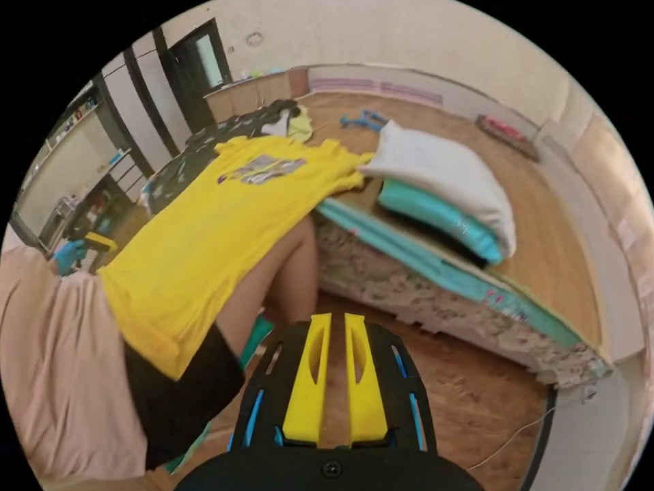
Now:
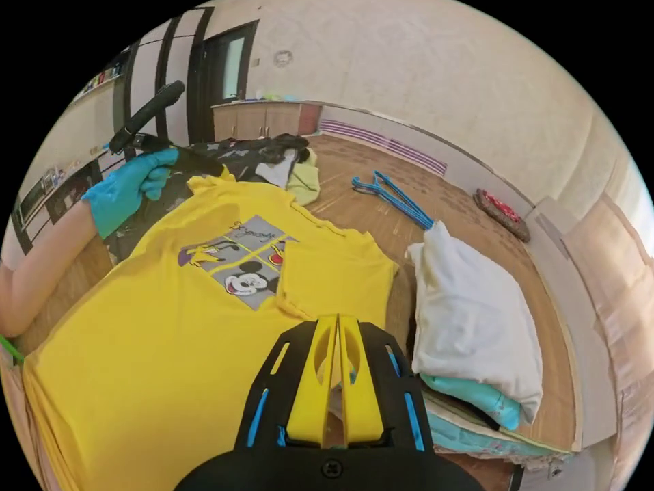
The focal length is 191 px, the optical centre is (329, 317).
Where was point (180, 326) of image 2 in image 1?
[229, 203]
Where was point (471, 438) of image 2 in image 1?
[459, 276]
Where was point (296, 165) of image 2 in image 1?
[291, 119]
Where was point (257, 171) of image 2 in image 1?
[263, 130]
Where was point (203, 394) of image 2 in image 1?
[244, 219]
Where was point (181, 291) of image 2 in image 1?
[228, 191]
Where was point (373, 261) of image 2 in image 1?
[351, 159]
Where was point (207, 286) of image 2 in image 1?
[243, 185]
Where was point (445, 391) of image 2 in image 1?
[398, 205]
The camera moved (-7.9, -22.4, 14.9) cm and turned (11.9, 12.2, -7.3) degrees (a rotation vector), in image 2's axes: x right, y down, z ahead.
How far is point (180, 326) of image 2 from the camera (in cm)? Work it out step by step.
Match in image 1: (229, 203)
Lens distortion: too large to triangulate
Depth: about 19.8 cm
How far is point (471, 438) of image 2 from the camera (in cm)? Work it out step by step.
Match in image 1: (459, 276)
Lens distortion: too large to triangulate
Depth: about 28.3 cm
